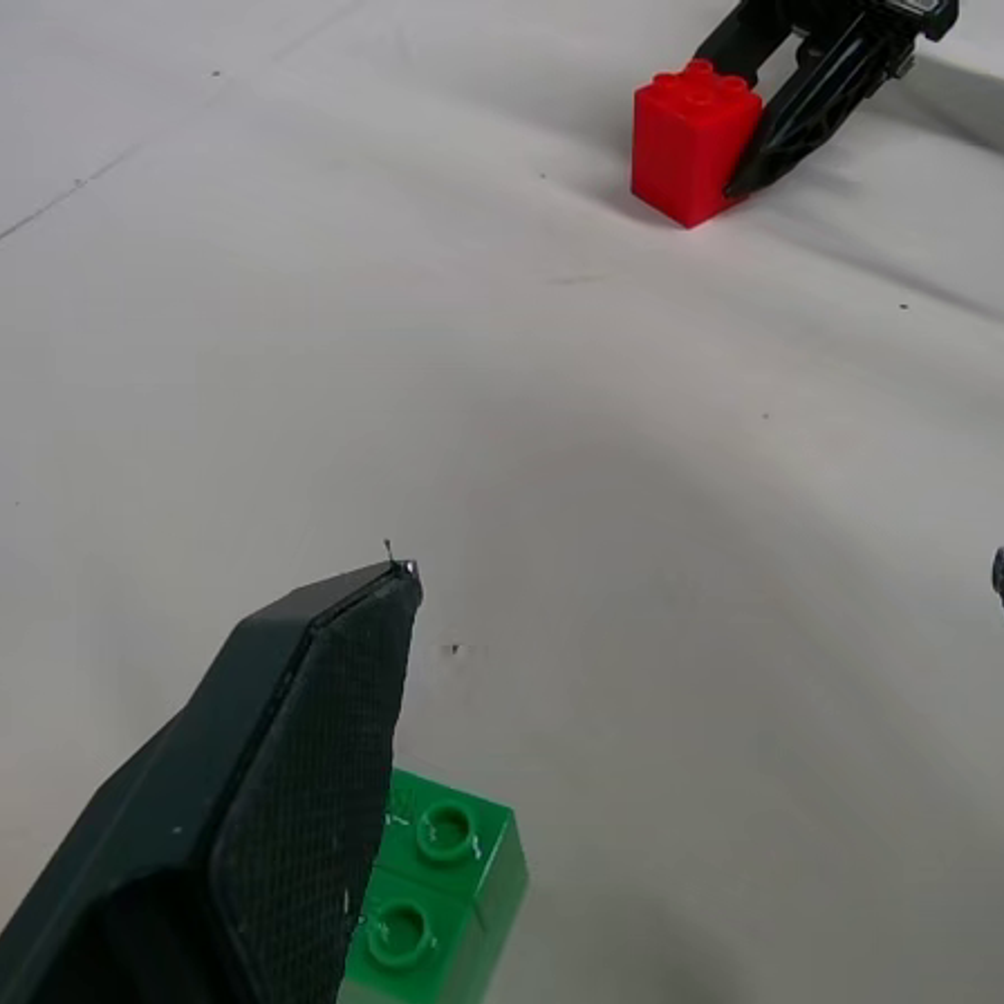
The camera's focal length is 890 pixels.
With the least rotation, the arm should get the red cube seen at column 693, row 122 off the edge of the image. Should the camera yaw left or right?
Left
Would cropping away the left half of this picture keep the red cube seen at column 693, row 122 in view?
Yes
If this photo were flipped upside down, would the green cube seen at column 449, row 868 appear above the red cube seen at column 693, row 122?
Yes
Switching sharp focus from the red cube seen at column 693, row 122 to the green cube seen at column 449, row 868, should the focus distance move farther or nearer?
Nearer
